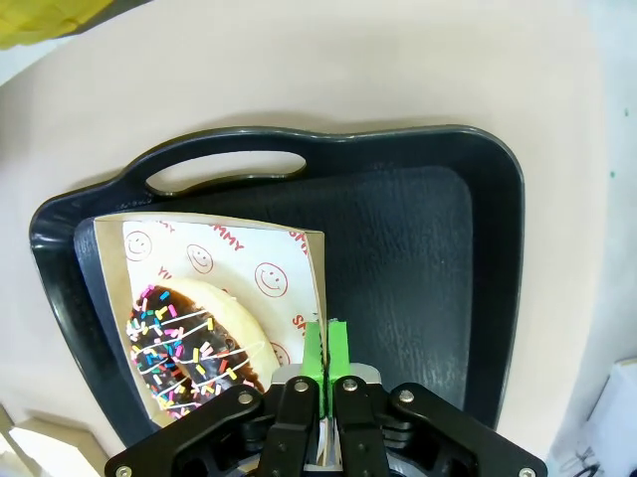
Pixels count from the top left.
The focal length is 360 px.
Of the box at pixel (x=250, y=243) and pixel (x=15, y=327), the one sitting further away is pixel (x=15, y=327).
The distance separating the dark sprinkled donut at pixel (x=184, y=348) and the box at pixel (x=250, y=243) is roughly 6.1 centimetres.
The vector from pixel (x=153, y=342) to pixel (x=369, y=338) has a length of 12.2 centimetres.
